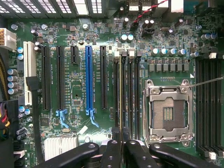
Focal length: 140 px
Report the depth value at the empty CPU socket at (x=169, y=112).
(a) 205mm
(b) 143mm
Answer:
a
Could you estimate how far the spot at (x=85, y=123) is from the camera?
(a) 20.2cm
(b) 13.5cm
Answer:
a
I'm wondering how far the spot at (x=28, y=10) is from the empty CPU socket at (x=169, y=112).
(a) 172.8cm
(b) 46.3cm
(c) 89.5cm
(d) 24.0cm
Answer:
d
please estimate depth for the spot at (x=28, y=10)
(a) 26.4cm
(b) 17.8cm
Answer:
b
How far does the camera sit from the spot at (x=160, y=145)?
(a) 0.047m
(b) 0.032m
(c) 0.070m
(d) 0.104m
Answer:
d
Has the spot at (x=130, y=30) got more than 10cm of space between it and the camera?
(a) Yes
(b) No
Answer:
a
